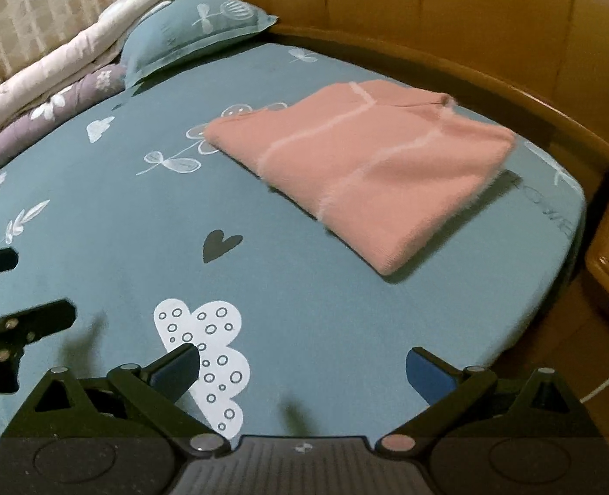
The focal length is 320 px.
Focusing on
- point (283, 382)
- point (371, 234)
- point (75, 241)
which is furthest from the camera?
point (75, 241)

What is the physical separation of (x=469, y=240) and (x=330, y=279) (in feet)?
0.438

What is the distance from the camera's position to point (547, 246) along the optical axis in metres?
0.251

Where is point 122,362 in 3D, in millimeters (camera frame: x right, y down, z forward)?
(-148, 91, 218)

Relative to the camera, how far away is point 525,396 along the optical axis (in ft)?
0.198

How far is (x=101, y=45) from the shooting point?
0.634 metres

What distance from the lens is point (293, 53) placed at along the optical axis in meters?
0.683

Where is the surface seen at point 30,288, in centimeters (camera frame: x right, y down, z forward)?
(-33.2, 4.2, 28.0)

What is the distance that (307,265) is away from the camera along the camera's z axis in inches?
10.38

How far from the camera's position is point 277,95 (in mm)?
512

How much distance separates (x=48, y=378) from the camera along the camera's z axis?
6.2cm

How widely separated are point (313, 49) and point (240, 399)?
762mm

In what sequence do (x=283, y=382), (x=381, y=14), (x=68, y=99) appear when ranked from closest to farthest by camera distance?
(x=283, y=382), (x=381, y=14), (x=68, y=99)

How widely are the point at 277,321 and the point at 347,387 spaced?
72 millimetres

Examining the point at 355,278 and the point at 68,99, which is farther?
the point at 68,99

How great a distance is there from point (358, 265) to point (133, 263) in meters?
0.217

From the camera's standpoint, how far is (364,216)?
0.809 ft

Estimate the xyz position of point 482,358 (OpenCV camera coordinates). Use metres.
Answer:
(0.130, 0.079, 0.196)

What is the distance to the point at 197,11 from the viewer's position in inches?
25.87

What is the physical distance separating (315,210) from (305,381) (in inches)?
5.52

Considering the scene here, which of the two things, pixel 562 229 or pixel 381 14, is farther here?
pixel 381 14

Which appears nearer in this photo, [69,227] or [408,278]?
[408,278]

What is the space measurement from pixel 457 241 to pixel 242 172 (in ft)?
0.808
